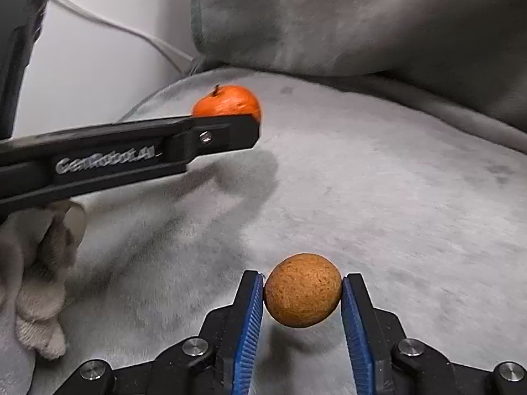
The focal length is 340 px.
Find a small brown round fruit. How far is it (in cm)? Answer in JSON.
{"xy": [303, 290], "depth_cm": 11.3}
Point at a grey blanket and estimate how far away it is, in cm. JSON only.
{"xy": [496, 255], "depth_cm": 15.6}
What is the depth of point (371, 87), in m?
0.27
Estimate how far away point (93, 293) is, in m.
0.18
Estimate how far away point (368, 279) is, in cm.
16.4
